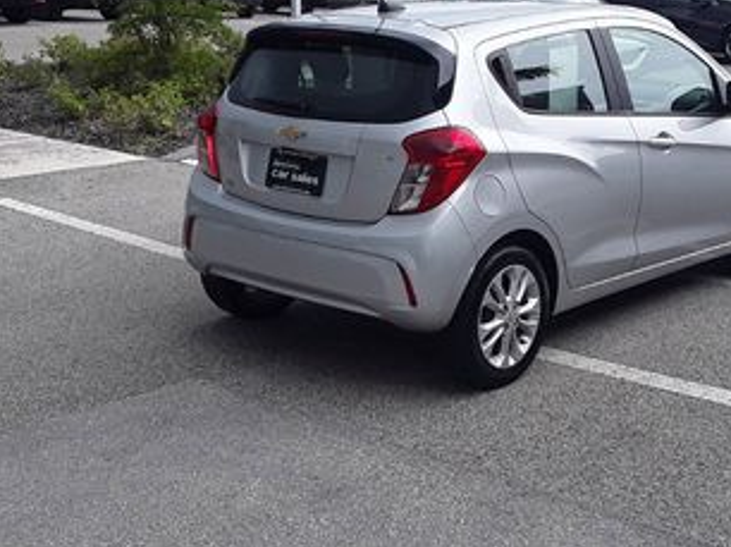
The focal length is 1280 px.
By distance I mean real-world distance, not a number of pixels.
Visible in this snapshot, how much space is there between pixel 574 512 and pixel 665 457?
2.02 feet

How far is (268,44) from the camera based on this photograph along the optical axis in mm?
5855

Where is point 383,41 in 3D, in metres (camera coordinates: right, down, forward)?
(0.08, -0.99, 5.43)

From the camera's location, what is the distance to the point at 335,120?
212 inches

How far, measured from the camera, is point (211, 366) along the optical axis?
5.80 metres

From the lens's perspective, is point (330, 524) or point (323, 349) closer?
point (330, 524)

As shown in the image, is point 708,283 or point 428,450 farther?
point 708,283

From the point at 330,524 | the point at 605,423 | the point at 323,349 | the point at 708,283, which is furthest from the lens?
the point at 708,283

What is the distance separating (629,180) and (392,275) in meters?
1.48

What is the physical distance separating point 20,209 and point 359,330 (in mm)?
3672

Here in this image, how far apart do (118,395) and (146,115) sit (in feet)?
21.6

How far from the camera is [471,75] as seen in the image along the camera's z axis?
5346 millimetres

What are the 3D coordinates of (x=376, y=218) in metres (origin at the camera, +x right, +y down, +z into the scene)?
(0.05, -0.22, 5.21)

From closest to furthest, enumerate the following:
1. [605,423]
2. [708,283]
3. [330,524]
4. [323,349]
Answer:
[330,524] < [605,423] < [323,349] < [708,283]

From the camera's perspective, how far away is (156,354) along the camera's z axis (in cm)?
596

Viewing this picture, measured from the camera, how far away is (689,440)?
16.1 feet

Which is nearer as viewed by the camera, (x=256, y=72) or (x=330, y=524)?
(x=330, y=524)

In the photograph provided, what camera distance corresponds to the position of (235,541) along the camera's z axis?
4137mm

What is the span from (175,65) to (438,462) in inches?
356

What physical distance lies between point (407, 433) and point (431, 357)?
91cm

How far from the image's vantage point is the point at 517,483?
14.9ft

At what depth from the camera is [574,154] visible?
5622 mm

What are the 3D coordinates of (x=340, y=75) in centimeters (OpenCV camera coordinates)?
(-11, -86, 549)
